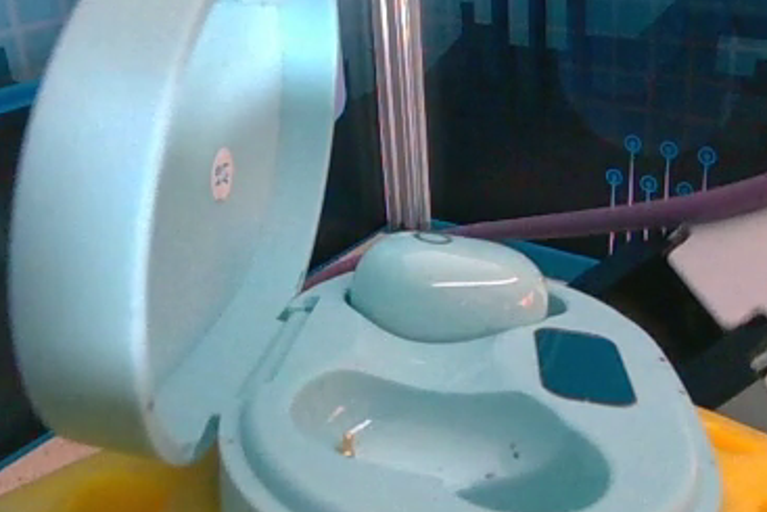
what length is the earbud
Measure in inches.
Answer:
0.8 inches
